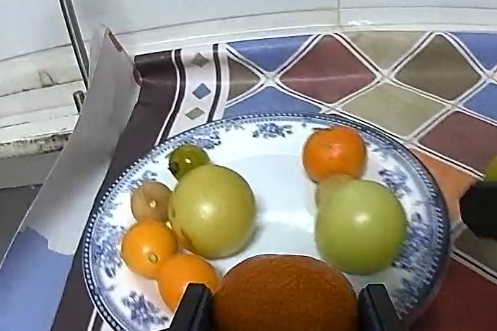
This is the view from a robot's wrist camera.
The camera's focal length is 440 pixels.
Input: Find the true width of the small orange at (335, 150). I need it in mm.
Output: 39
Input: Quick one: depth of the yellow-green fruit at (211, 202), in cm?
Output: 21.9
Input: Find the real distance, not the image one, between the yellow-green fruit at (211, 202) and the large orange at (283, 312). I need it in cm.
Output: 12.6
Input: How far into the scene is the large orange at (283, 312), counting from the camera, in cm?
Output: 10.1
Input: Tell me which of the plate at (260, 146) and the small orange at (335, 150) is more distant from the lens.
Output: plate
